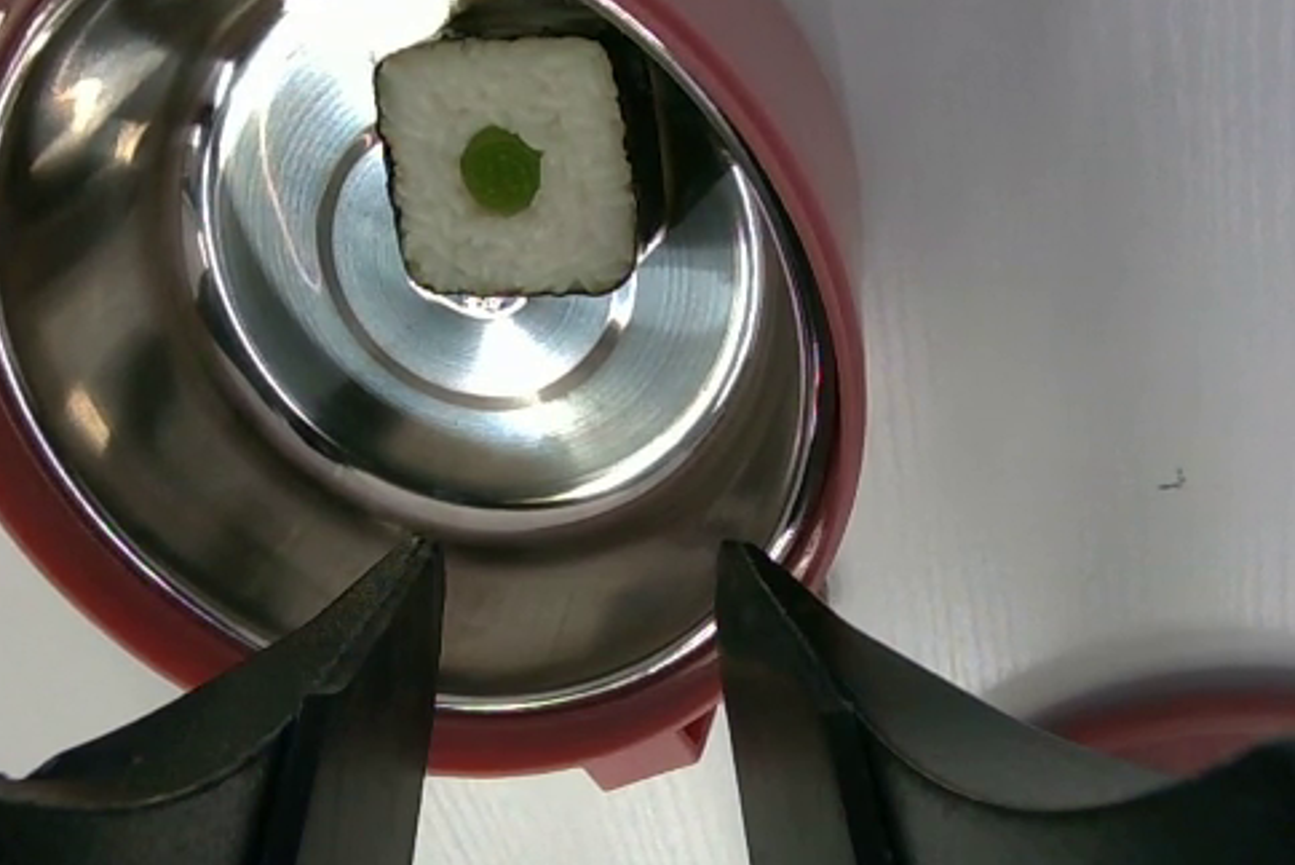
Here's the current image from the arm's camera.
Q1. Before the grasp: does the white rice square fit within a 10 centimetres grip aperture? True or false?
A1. True.

